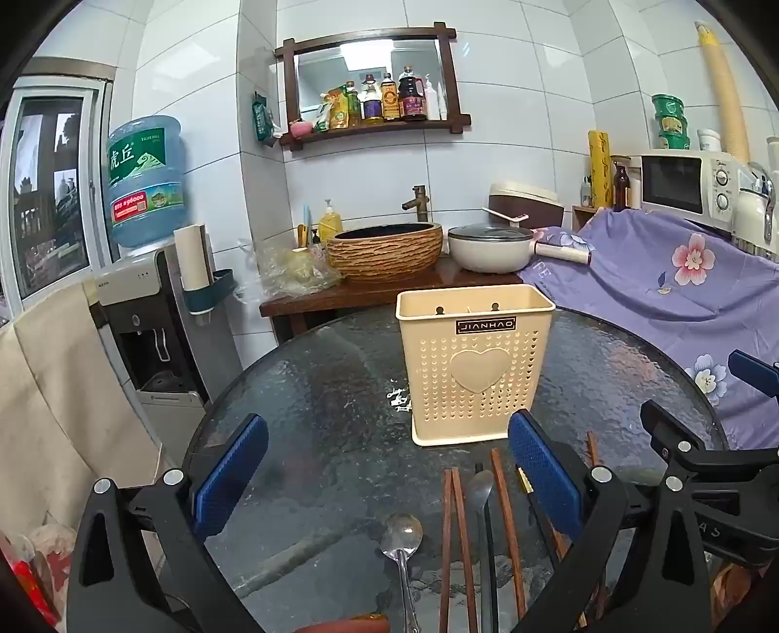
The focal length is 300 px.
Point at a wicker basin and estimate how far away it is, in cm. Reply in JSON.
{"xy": [390, 251], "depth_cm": 82.5}
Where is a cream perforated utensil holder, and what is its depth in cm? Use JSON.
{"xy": [474, 345], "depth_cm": 25.5}
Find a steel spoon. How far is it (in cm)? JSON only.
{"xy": [401, 539], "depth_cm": 20.7}
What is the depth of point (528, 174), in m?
1.099
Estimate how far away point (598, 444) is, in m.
0.262
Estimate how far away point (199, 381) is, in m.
0.746
